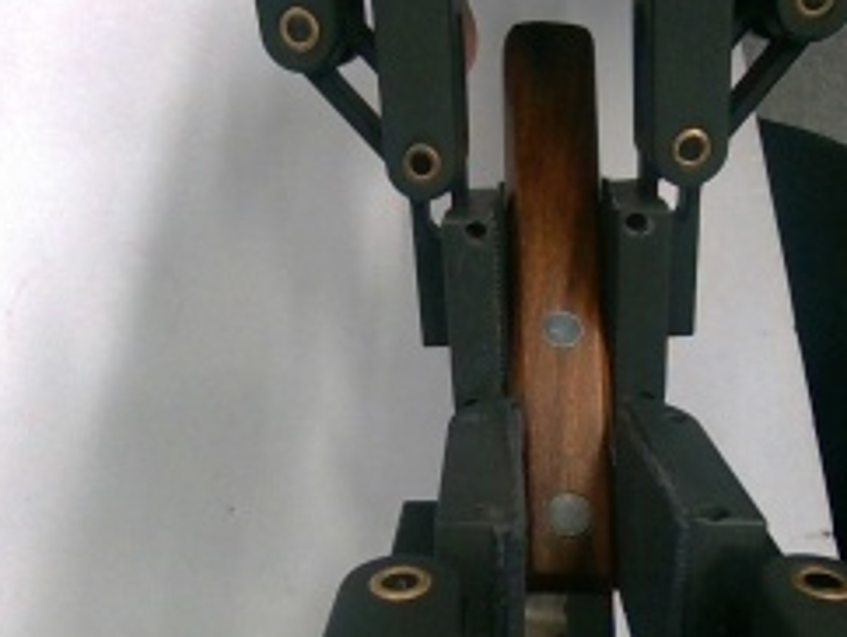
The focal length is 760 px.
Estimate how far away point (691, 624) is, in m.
0.07
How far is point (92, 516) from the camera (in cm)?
16.0
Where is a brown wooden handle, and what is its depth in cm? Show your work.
Pixel: (561, 362)
Endpoints: (517, 308), (601, 307)
Size in pixels = sqrt((601 - 517)**2 + (308 - 307)**2) = 84 px
Real size ~ 1.1 cm
Depth = focal length * real size / size in pixels = 760 * 1.1 / 84 = 10.0 cm
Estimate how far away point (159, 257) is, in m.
0.18
